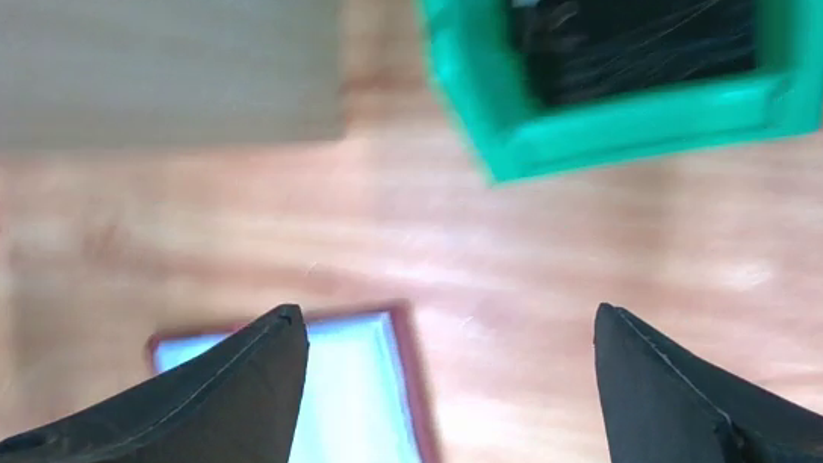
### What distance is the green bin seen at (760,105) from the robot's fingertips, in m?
Roughly 0.145 m

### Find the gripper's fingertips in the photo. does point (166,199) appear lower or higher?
Higher

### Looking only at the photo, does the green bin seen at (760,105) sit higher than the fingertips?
Yes

